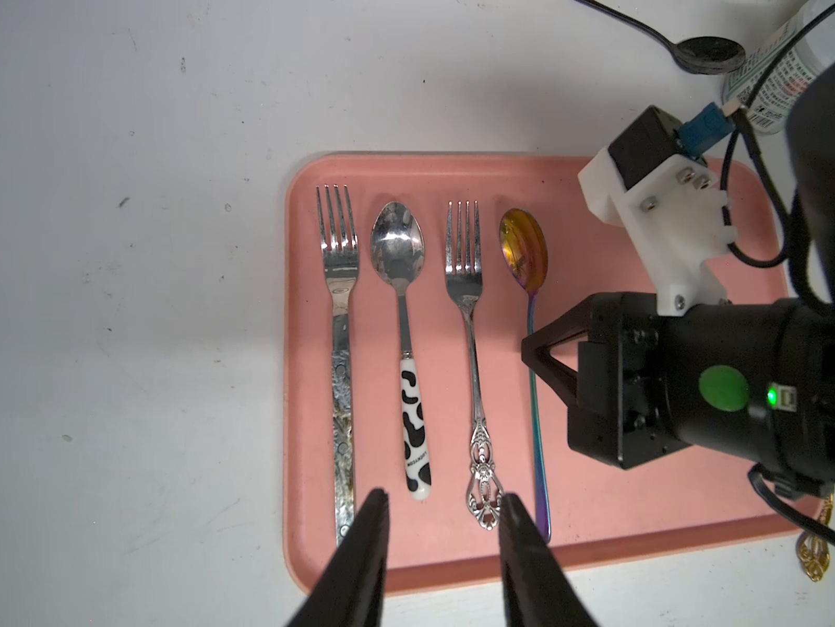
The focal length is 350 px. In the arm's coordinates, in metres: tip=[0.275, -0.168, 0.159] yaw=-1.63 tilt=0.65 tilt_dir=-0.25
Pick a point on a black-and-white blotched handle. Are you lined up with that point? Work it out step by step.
Black-and-white blotched handle: pixel (414, 429)
Where the gripper would land, going straight down: (418, 427)
Error right in the picture ≈ -0.002 m
Error up in the picture ≈ -0.001 m
Picture right, in the arm's axes = (cos(yaw), sin(yaw)) = (cos(-1.63), sin(-1.63)) = (-0.059, -0.998)
Picture up, in the arm's axes = (-sin(yaw), cos(yaw)) = (0.998, -0.059)
Move = error right * picture right + error up * picture up = -0.002 * (-0.059, -0.998) + (-0.001) * (0.998, -0.059) = (-0.001, 0.002) m
Goal = tip + move = (0.275, -0.168) + (-0.001, 0.002) = (0.274, -0.166) m
Length of the move = sqrt((-0.001)^2 + 0.002^2) = 0.002 m
Lined up (within 0.02 m)? 0.002 < 0.02, so yes
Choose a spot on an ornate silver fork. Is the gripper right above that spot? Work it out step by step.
Ornate silver fork: pixel (465, 278)
Where the gripper would land, going straight down: (418, 427)
Error right in the picture ≈ 0.034 m
Error up in the picture ≈ 0.095 m
Picture right, in the arm's axes = (cos(yaw), sin(yaw)) = (cos(-1.63), sin(-1.63)) = (-0.059, -0.998)
Picture up, in the arm's axes = (-sin(yaw), cos(yaw)) = (0.998, -0.059)
Move = error right * picture right + error up * picture up = 0.034 * (-0.059, -0.998) + 0.095 * (0.998, -0.059) = (0.093, -0.040) m
Goal = tip + move = (0.275, -0.168) + (0.093, -0.040) = (0.368, -0.208) m
Length of the move = sqrt(0.093^2 + (-0.040)^2) = 0.101 m
Lined up (within 0.02 m)? 0.101 >= 0.02, so no
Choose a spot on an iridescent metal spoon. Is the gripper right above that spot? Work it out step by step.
Iridescent metal spoon: pixel (522, 252)
Where the gripper would land, going straight down: (418, 427)
Error right in the picture ≈ 0.073 m
Error up in the picture ≈ 0.109 m
Picture right, in the arm's axes = (cos(yaw), sin(yaw)) = (cos(-1.63), sin(-1.63)) = (-0.059, -0.998)
Picture up, in the arm's axes = (-sin(yaw), cos(yaw)) = (0.998, -0.059)
Move = error right * picture right + error up * picture up = 0.073 * (-0.059, -0.998) + 0.109 * (0.998, -0.059) = (0.104, -0.079) m
Goal = tip + move = (0.275, -0.168) + (0.104, -0.079) = (0.379, -0.247) m
Length of the move = sqrt(0.104^2 + (-0.079)^2) = 0.131 m
Lined up (within 0.02 m)? 0.131 >= 0.02, so no
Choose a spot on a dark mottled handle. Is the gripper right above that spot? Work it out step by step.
Dark mottled handle: pixel (342, 408)
Where the gripper would land, going straight down: (418, 427)
Error right in the picture ≈ -0.048 m
Error up in the picture ≈ 0.011 m
Picture right, in the arm's axes = (cos(yaw), sin(yaw)) = (cos(-1.63), sin(-1.63)) = (-0.059, -0.998)
Picture up, in the arm's axes = (-sin(yaw), cos(yaw)) = (0.998, -0.059)
Move = error right * picture right + error up * picture up = -0.048 * (-0.059, -0.998) + 0.011 * (0.998, -0.059) = (0.014, 0.047) m
Goal = tip + move = (0.275, -0.168) + (0.014, 0.047) = (0.289, -0.121) m
Length of the move = sqrt(0.014^2 + 0.047^2) = 0.049 m
Lined up (within 0.02 m)? 0.049 >= 0.02, so no
